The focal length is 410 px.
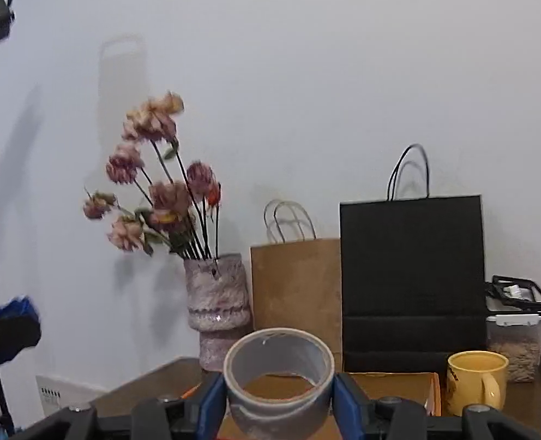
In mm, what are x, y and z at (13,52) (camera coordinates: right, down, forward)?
(-1059, -750, 1350)

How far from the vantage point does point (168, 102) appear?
2.077ft

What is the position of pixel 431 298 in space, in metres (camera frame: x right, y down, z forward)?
(0.268, 0.125, 0.629)

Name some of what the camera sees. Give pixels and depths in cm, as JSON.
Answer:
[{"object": "yellow mug", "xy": [478, 380], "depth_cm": 47.1}, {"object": "black paper bag", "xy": [412, 285], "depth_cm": 64.5}, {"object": "open cardboard box", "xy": [434, 391], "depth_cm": 45.2}, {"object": "brown paper bag", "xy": [295, 296], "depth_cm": 78.3}]

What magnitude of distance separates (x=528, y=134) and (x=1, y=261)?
5.677ft

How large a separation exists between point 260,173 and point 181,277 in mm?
324

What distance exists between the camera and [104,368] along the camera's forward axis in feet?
3.627

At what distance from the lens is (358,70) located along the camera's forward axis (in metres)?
0.798

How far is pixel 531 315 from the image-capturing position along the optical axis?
1.826 ft

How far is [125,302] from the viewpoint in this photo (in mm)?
1059

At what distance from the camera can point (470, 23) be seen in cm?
69.8

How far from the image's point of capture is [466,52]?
0.704 m

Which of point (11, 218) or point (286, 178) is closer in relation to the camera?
point (286, 178)

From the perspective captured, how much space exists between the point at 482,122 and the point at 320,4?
0.440 metres

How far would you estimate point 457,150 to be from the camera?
0.718 metres

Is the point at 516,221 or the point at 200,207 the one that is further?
the point at 200,207

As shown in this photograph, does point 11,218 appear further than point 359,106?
Yes

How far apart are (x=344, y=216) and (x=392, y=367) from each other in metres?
0.278
